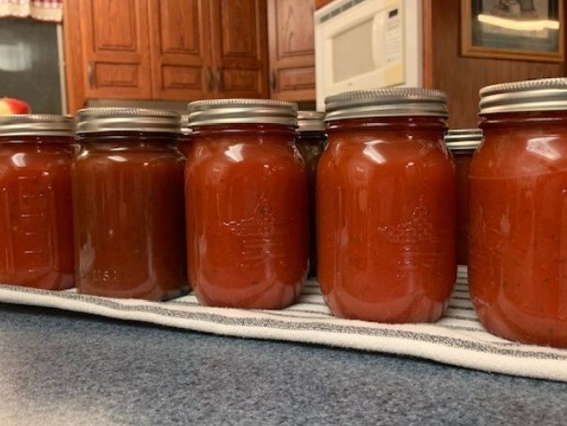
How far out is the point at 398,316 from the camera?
1.59 ft

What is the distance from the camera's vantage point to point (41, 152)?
66 centimetres

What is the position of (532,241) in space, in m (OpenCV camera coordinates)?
(0.17, 0.02, 0.41)

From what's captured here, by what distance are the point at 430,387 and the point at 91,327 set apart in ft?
1.04

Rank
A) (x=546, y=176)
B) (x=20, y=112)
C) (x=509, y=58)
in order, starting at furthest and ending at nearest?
(x=20, y=112) → (x=509, y=58) → (x=546, y=176)

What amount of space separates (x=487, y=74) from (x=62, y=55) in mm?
2534

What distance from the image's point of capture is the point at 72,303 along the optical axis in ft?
1.87

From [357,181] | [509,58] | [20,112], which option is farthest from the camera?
[20,112]

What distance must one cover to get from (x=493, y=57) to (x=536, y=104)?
1.57 m

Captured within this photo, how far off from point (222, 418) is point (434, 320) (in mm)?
230

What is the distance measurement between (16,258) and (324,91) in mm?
1971

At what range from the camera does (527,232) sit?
1.36 feet

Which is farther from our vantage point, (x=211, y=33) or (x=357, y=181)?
(x=211, y=33)

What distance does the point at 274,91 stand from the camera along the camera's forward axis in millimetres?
3399

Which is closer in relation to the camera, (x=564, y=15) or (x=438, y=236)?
(x=438, y=236)

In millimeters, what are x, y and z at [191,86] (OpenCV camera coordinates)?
(-499, -686, 3256)

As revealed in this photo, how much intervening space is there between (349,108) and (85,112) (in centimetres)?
27

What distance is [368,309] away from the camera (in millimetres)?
489

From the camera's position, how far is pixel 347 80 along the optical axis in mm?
2302

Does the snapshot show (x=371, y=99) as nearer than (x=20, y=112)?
Yes

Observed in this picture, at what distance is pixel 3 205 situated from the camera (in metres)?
0.65

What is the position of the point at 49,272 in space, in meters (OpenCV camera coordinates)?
(-0.26, 0.07, 0.67)

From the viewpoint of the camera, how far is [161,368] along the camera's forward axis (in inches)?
16.4
